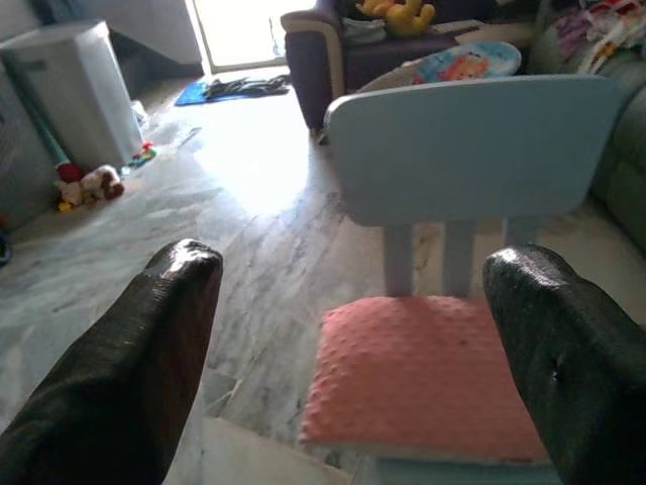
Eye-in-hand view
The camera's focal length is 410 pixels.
Seen from the camera, point x=340, y=469 lies at a depth of 79.7 cm.
Seen from the camera, point x=538, y=154 lies at a depth of 53.1 cm.
Seen from the camera, point x=547, y=282 lies at a depth of 8.0 cm.
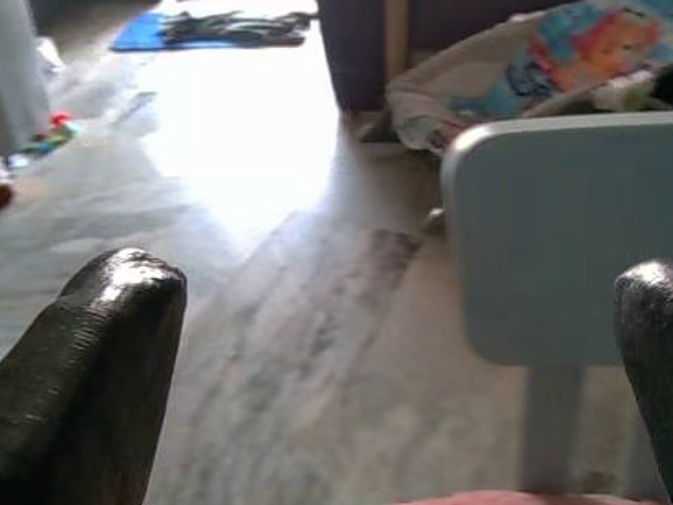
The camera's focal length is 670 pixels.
Seen from the camera, point x=229, y=344 lies at a depth of 117.2 cm.
Seen from the camera, point x=543, y=477 lies at a depth of 54.1 cm.
Seen from the camera, point x=400, y=352 lies at a depth of 113.5 cm.
